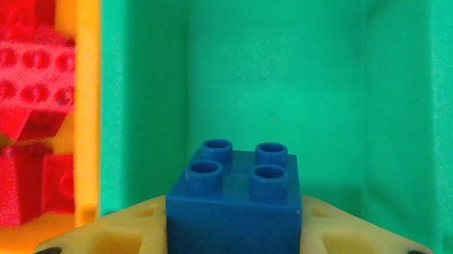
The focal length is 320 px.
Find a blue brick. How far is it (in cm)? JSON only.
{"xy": [235, 201], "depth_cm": 7.2}
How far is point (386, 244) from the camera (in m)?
0.066
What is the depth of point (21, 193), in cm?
17.3
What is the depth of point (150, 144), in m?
0.134
